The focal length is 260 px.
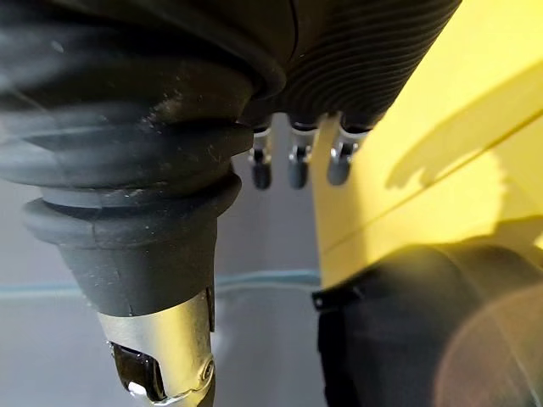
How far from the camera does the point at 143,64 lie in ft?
0.135

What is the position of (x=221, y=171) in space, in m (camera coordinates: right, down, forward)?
(-0.011, -0.010, 0.063)

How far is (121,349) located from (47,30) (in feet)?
0.228

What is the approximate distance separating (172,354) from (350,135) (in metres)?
0.118

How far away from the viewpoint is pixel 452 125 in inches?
5.81

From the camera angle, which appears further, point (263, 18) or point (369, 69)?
point (369, 69)

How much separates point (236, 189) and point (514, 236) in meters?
0.131

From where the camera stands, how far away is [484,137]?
0.421ft

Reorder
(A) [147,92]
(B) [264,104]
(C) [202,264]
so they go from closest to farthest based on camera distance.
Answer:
(A) [147,92]
(C) [202,264]
(B) [264,104]

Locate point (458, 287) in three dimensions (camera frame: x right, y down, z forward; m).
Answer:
(0.100, 0.038, 0.132)

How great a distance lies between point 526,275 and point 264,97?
0.413 feet

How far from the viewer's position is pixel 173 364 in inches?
2.78

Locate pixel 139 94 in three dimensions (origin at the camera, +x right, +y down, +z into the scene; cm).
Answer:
(-2.2, -2.0, 4.4)

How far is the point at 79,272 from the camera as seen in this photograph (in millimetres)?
58

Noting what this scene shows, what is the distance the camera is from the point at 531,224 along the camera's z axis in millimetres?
108

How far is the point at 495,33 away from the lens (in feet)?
0.404

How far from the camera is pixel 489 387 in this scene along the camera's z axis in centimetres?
11.1

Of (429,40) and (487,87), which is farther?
(487,87)

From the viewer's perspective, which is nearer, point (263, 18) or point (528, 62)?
point (263, 18)

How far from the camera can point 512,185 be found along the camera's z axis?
116 mm

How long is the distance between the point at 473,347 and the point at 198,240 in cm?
14.2

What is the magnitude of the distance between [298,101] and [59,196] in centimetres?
7.5

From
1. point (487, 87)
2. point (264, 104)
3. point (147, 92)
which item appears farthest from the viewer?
point (487, 87)
